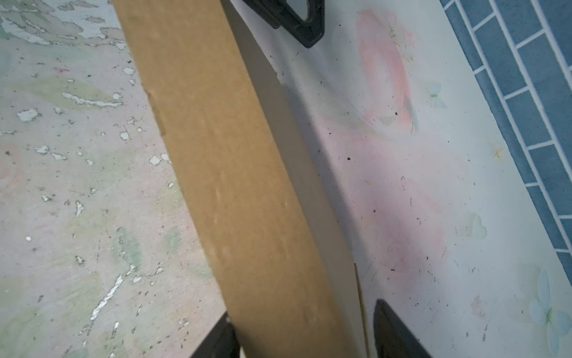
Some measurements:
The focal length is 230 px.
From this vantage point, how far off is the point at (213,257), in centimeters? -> roughly 7.4 centimeters
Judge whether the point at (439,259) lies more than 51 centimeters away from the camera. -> no
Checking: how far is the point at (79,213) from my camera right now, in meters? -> roughly 0.196 meters
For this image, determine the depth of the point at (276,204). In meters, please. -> roughly 0.074 meters
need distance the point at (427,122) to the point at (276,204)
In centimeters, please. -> roughly 34.1 centimeters
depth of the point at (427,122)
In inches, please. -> roughly 12.8 inches
